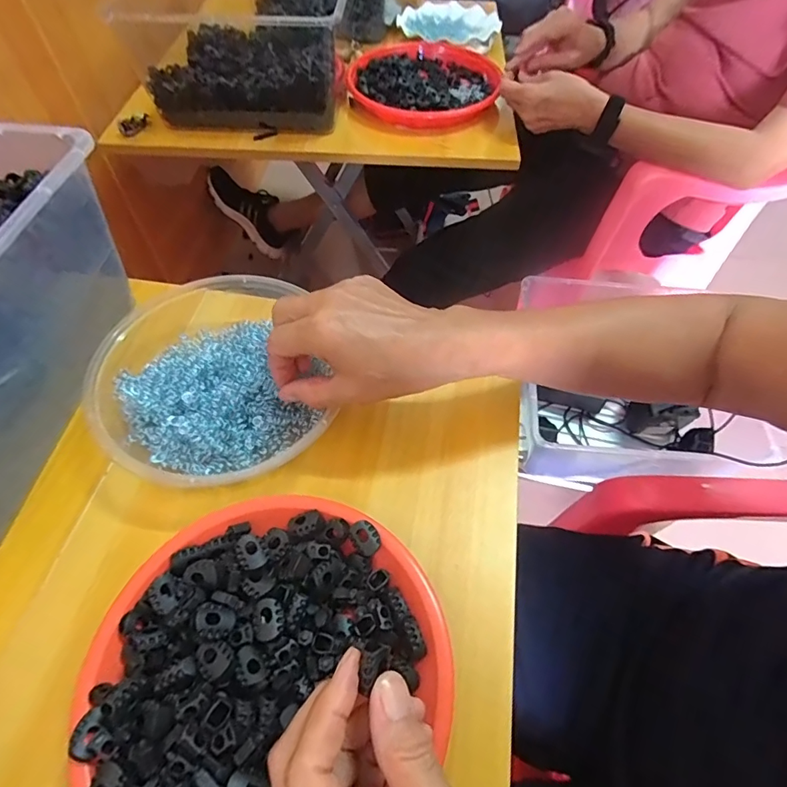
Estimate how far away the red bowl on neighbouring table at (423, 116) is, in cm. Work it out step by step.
Endpoints: (344, 79), (499, 94)
Actual span ≈ 24.8 cm
Apparent span = sqrt((499 - 344)^2 + (94 - 79)^2) = 156 px
Focal length ≈ 470 px
Distance = focal length * actual span / apparent span = 470 * 24.8 / 156 = 74.7 cm
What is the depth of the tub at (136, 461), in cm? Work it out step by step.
Endpoints: (84, 413), (337, 413)
Actual span ≈ 19.4 cm
Apparent span = 337 - 84 = 253 px
Distance = focal length * actual span / apparent span = 470 * 19.4 / 253 = 36.0 cm
